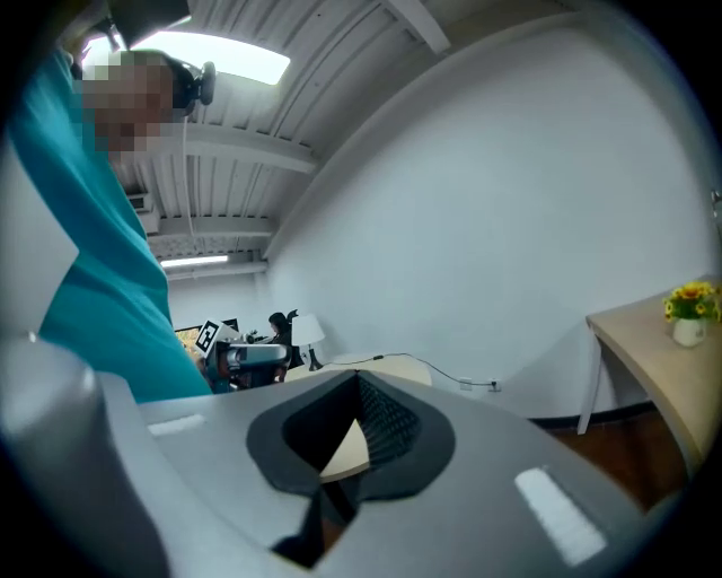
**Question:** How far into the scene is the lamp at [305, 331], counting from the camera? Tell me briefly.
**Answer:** 111.9 centimeters.

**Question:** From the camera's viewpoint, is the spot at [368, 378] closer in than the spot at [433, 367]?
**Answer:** Yes

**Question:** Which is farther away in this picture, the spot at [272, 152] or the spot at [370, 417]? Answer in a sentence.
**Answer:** I think the spot at [272, 152].

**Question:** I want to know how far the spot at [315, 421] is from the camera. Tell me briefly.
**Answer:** Somewhere near 6.6 centimeters.

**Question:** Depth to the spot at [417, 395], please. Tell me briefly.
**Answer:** Close to 7.3 centimeters.

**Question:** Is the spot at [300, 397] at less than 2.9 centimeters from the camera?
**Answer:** No

